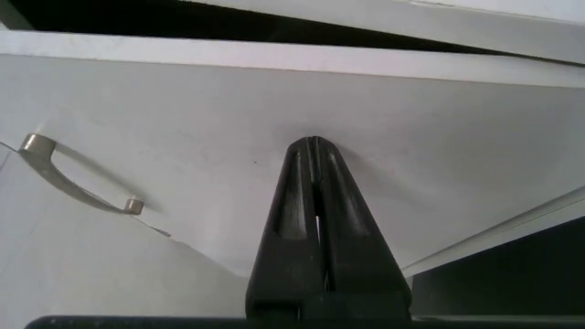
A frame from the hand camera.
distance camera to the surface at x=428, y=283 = 73.7 cm
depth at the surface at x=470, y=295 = 54.9 cm
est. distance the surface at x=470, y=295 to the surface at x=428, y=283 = 19.6 cm
